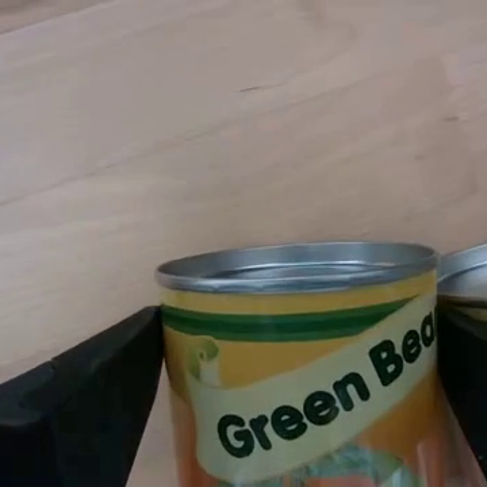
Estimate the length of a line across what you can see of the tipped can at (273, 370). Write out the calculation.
Actual size: about 5.5 cm
Opposite edges: (168, 377), (436, 361)
Size in pixels = sqrt((436 - 168)^2 + (377 - 361)^2) = 268 px
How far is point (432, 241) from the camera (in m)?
0.141
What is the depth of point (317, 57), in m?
0.130
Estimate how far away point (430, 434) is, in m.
0.088
